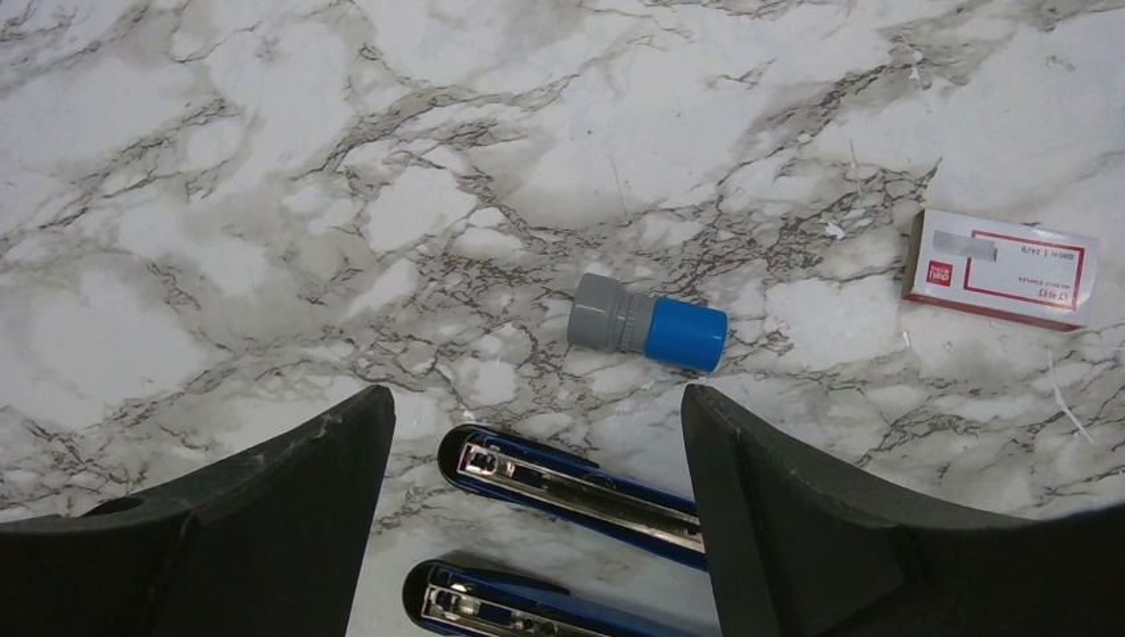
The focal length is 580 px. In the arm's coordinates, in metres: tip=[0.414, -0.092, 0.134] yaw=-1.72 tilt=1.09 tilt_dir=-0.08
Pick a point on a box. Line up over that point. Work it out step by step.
Box: at (994, 268)
Spot straight below the gripper: (582, 421)
Error right in the image ≈ 0.176 m
Error up in the image ≈ 0.060 m
Image right, in the arm's axes = (cos(yaw), sin(yaw)) = (cos(-1.72), sin(-1.72)) = (-0.149, -0.989)
Image up, in the arm's axes = (-sin(yaw), cos(yaw)) = (0.989, -0.149)
Move = error right · image right + error up · image up = 0.176 · (-0.149, -0.989) + 0.060 · (0.989, -0.149) = (0.033, -0.183) m
Target = tip + move = (0.414, -0.092) + (0.033, -0.183) = (0.447, -0.275) m
Length of the move = √(0.033² + (-0.183)²) = 0.186 m
Lined up before moving (within 0.02 m)? 0.186 ≥ 0.02, so no
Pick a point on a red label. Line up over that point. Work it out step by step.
Red label: at (939, 275)
Spot straight below the gripper: (582, 421)
Error right in the image ≈ 0.154 m
Error up in the image ≈ 0.058 m
Image right, in the arm's axes = (cos(yaw), sin(yaw)) = (cos(-1.72), sin(-1.72)) = (-0.149, -0.989)
Image up, in the arm's axes = (-sin(yaw), cos(yaw)) = (0.989, -0.149)
Move = error right · image right + error up · image up = 0.154 · (-0.149, -0.989) + 0.058 · (0.989, -0.149) = (0.034, -0.161) m
Target = tip + move = (0.414, -0.092) + (0.034, -0.161) = (0.448, -0.253) m
Length of the move = √(0.034² + (-0.161)²) = 0.165 m
Lined up before moving (within 0.02 m)? 0.165 ≥ 0.02, so no
